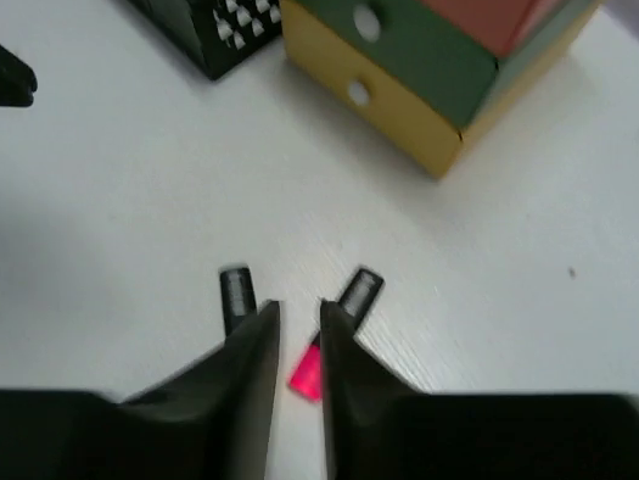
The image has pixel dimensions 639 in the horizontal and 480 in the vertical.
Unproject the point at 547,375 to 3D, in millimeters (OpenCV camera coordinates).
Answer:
(176, 105, 361)

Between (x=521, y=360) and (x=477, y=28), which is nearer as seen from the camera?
(x=477, y=28)

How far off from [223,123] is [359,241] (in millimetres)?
161

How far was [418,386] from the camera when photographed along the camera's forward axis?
35.4 cm

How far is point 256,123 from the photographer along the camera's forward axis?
1.403 feet

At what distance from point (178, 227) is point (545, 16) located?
0.29 meters

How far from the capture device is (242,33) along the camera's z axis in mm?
416

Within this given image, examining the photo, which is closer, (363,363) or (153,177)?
(363,363)

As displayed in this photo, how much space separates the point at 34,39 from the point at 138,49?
0.10m

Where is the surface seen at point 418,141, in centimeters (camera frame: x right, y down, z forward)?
(7.9, -7.8, 38.4)

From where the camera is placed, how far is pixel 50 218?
0.39 meters

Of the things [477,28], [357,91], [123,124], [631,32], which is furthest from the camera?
[631,32]

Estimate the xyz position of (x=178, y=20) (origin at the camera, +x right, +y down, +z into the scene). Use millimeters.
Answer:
(-115, -178, 392)

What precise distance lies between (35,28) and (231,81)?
19.4 cm

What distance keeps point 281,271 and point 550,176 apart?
253 mm

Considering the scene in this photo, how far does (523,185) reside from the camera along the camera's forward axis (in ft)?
1.38

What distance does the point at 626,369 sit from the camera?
366 millimetres

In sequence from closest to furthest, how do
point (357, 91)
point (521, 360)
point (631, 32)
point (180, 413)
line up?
point (180, 413) < point (521, 360) < point (357, 91) < point (631, 32)

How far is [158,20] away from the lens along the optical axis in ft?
1.42

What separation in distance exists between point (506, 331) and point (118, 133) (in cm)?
36.5

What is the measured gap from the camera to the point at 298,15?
0.37 m

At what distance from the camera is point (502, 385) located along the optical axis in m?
0.36

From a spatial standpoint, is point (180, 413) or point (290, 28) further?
point (290, 28)
